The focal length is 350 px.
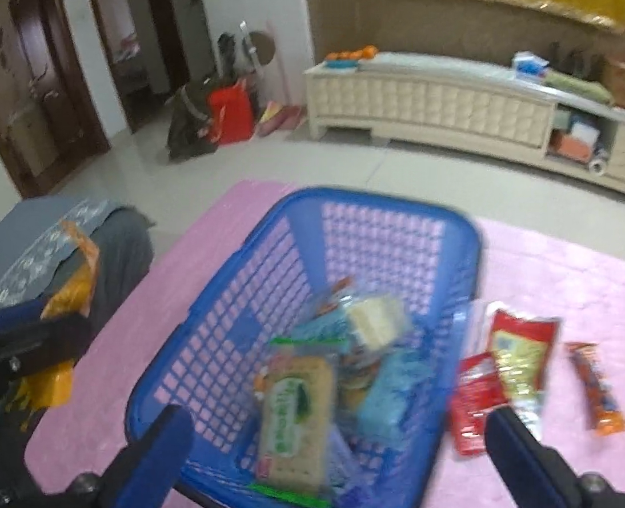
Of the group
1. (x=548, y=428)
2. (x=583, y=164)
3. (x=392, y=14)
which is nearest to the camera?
(x=548, y=428)

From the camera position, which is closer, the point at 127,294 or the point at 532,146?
the point at 127,294

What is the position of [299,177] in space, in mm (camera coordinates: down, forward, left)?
(-318, 1428, 55)

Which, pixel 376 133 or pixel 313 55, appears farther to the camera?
pixel 313 55

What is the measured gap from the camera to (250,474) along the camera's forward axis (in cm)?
23.8

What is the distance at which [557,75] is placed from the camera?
1013 mm

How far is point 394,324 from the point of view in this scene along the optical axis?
0.907 feet

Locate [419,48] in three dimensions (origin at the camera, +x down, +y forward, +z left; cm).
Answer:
(-104.7, 147.4, -49.7)

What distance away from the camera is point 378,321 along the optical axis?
0.26 m

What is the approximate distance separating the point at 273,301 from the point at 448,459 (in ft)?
0.66

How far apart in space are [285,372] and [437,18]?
5.702ft

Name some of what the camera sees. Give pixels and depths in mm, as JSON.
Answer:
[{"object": "orange bar", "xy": [596, 387], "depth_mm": 222}, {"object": "cracker pack", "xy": [294, 425], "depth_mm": 226}, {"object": "blue basket", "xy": [199, 330], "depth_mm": 223}]

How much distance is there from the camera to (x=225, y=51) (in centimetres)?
171.0

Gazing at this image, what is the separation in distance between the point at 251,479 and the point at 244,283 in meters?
0.16

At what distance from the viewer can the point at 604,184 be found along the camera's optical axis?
3.668ft

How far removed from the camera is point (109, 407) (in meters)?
0.30

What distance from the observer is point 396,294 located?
322mm

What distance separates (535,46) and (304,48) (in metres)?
1.17
